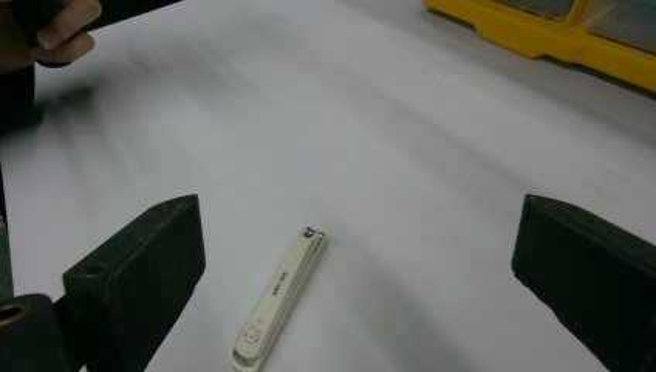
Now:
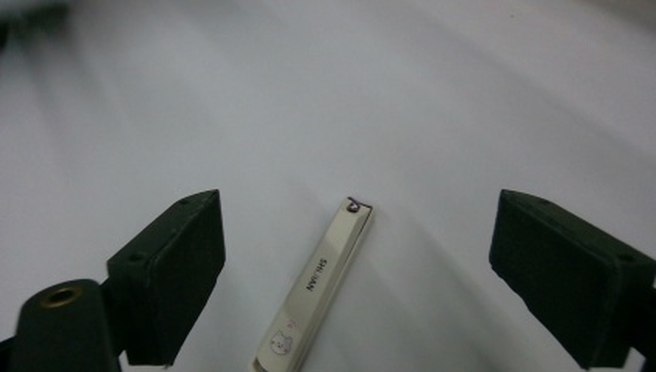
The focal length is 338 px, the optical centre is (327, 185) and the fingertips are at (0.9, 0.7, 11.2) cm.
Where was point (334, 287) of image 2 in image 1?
[294, 293]
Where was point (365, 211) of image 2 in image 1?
[318, 236]
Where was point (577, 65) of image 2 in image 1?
[489, 122]
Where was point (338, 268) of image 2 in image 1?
[296, 278]
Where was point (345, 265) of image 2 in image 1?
[303, 277]
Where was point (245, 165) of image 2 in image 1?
[225, 204]
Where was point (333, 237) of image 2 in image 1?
[292, 256]
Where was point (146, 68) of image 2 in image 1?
[152, 133]
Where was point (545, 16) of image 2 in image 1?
[466, 85]
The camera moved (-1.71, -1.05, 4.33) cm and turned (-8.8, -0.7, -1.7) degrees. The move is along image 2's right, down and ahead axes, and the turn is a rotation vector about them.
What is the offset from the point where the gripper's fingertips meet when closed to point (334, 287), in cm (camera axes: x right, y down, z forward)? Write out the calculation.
Same point in image 1: (294, 293)
Lens distortion: small
Corrected for the turn = (294, 293) rotated by (8.8, 0.7, 1.7) degrees = (297, 237)
Parallax in y = 237 - 287 = -50 px
Pixels from centre = 237 - 185 = 52 px
Depth = (focal length × move down - pixels from centre × move ahead) / parallax = (338 × (-1.05) - 52 × 4.33) / (-50) = (-354.9 - 225.16) / (-50) = -580.06 / (-50) = 11.6 cm
Right of the camera = (x - centre x) × depth / focal length = (334 - 327) × 11.6 / 338 = 0.2 cm
Down from the camera = (y - centre y) × depth / focal length = (287 - 185) × 11.6 / 338 = 3.5 cm
Offset = (right, down, depth) - fingertips = (0.2, 3.5, 11.6) - (0.9, 0.7, 11.2) = (-0.7, 2.8, 0.4) cm
Is that point where the fingertips would close? no
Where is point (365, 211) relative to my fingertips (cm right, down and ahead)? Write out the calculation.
Same point in image 1: (318, 236)
Lens distortion: small
Corrected for the turn = (318, 236) rotated by (8.8, 0.7, 1.7) degrees = (321, 183)
Parallax in x = 321 - 365 = -44 px
Pixels from centre = 321 - 327 = -6 px
Depth = (focal length × move right - pixels from centre × move ahead) / parallax = (338 × (-1.71) - (-6) × 4.33) / (-44) = (-577.98 - (-25.98)) / (-44) = -552 / (-44) = 12.5 cm
Right of the camera = (x - centre x) × depth / focal length = (365 - 327) × 12.5 / 338 = 1.4 cm
Down from the camera = (y - centre y) × depth / focal length = (211 - 185) × 12.5 / 338 = 1.0 cm
Offset = (right, down, depth) - fingertips = (1.4, 1.0, 12.5) - (0.9, 0.7, 11.2) = (0.5, 0.3, 1.3) cm
Is that point where the fingertips would close? maybe
